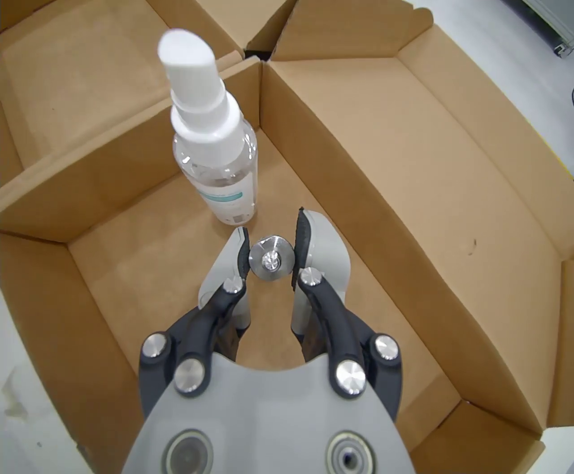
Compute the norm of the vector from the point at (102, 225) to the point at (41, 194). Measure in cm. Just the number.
5.7
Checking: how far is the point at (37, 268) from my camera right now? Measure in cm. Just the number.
13.8
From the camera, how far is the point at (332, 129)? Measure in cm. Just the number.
14.3
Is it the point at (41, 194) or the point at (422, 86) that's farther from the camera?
point at (422, 86)
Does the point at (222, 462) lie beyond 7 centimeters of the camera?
no
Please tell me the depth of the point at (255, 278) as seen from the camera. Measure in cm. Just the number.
18.4
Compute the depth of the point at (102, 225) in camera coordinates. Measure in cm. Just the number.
18.4
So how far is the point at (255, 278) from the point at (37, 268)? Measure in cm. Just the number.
15.2
